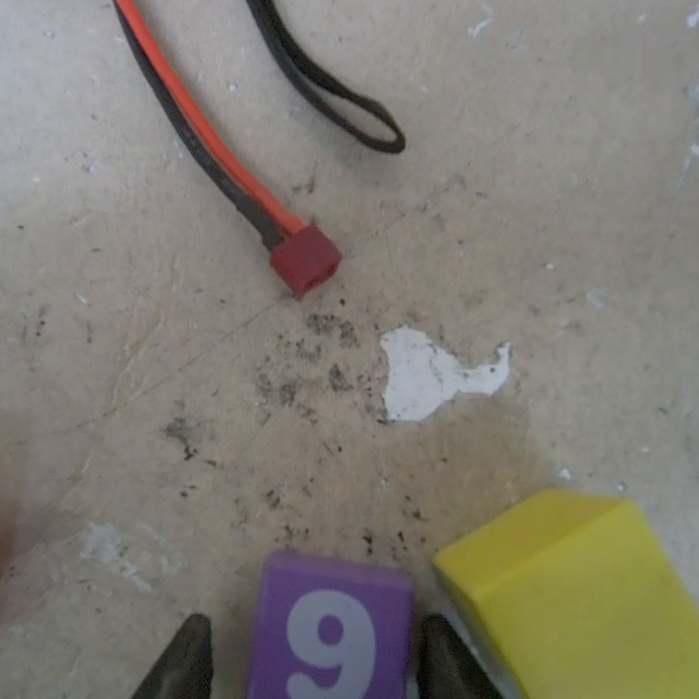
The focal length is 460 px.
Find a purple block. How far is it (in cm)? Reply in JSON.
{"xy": [332, 627], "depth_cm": 8.6}
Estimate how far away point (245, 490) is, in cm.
10.5
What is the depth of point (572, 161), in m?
0.114
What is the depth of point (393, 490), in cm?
10.4
